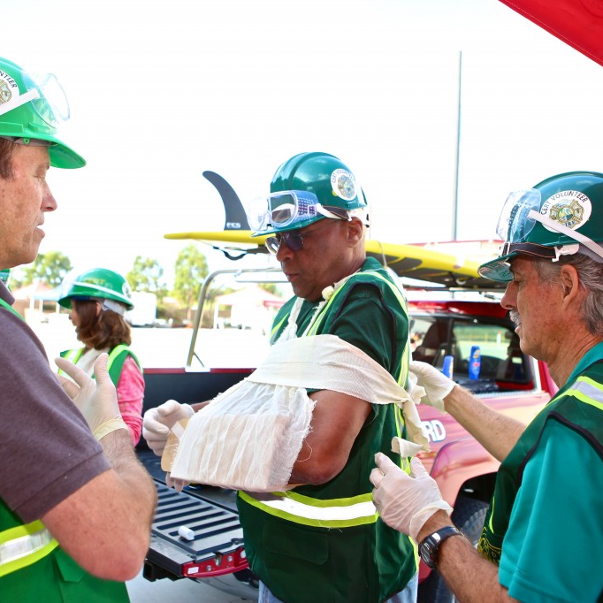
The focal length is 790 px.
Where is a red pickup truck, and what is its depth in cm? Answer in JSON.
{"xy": [452, 452], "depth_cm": 258.2}
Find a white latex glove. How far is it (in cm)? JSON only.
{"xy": [93, 394], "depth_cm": 124.2}
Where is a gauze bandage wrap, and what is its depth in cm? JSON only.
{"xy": [283, 415], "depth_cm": 138.6}
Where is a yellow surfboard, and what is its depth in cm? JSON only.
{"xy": [385, 255], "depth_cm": 318.9}
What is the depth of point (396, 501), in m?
1.306
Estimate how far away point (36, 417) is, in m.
0.933
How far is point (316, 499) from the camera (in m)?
1.485
